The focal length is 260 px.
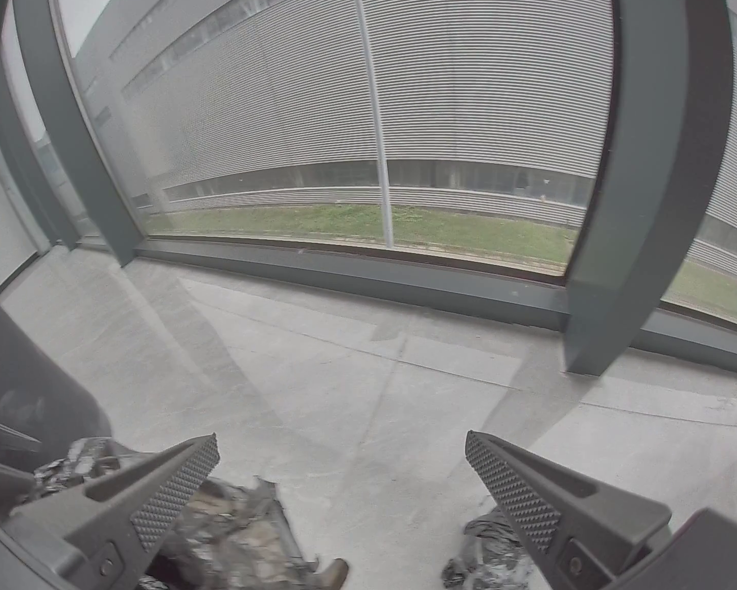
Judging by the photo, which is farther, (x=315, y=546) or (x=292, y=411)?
(x=292, y=411)

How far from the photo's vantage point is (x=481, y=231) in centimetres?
43.0

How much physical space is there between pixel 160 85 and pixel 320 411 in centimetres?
76.8

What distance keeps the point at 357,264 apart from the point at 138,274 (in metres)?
0.831

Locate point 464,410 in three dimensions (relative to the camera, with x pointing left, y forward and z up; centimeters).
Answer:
(-13.2, 33.3, -15.3)

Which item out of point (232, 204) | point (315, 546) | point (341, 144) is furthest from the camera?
point (232, 204)

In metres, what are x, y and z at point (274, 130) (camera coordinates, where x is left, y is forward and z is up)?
(0.164, 0.421, 0.304)

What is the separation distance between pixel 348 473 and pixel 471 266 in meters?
0.390

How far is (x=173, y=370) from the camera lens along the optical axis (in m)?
0.423

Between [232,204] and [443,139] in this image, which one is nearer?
[443,139]

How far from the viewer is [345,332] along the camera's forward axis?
0.459 meters

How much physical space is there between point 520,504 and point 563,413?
0.350 m

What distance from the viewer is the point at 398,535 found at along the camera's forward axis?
228mm

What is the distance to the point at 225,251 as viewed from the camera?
0.648 m

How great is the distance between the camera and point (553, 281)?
0.421 meters

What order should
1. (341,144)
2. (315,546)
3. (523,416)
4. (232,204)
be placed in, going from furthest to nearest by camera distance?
(232,204) → (341,144) → (523,416) → (315,546)

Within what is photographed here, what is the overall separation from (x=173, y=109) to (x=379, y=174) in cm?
51.6

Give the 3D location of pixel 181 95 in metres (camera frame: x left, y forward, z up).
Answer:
(0.394, 0.410, 0.444)

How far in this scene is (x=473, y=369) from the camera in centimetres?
37.7

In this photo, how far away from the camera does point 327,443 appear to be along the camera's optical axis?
0.317m

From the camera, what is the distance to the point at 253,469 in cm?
29.0

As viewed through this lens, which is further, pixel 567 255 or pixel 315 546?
pixel 567 255

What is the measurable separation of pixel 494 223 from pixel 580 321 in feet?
0.656
